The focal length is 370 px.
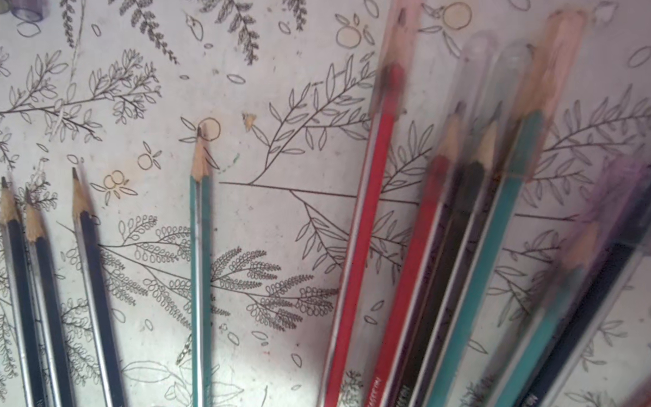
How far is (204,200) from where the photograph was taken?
13.0 cm

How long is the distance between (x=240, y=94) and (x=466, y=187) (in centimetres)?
8.1

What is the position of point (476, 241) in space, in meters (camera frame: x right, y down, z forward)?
(0.047, 0.012, 0.130)

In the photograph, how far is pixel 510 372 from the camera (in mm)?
127

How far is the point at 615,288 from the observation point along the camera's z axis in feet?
0.411

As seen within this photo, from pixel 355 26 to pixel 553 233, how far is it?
0.091 m

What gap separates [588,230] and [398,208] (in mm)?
55

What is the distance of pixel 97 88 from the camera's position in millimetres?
133

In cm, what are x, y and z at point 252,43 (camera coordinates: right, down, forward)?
(-2.7, -5.2, 13.3)

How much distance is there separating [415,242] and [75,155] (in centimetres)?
13.0

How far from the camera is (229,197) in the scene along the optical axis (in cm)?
13.2

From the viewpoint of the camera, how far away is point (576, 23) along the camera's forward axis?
0.134 metres

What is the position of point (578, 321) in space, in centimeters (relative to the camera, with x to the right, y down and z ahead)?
(7.6, 3.5, 12.6)

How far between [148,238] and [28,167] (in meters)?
0.058

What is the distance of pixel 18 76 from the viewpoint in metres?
0.132

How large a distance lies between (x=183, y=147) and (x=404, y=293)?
0.092m

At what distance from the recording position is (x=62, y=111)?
13.2cm

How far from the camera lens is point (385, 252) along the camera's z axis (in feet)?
0.433
